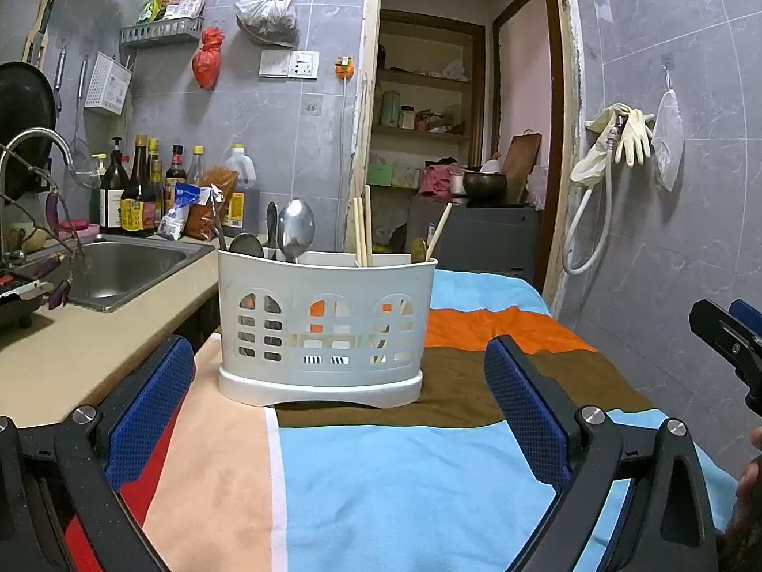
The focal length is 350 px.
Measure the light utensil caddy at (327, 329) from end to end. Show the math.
Physical span ~ 17.3 cm
Edge pixels: (222, 328), (426, 330)
Span in the image = sqrt((426 - 222)**2 + (330 - 328)**2) = 204 px
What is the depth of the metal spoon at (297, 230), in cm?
34.0
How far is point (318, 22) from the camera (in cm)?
91.6
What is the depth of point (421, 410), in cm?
27.5
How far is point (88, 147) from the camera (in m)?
0.808
